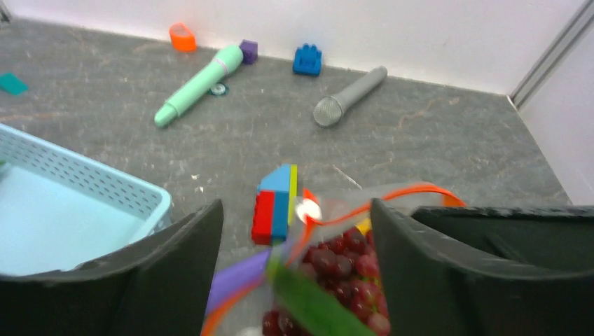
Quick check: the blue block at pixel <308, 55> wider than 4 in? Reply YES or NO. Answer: NO
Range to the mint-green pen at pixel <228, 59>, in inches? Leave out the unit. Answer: 22.6
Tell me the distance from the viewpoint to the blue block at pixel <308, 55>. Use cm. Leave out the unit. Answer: 62.6
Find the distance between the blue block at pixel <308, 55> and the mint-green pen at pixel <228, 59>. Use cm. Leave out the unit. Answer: 16.5
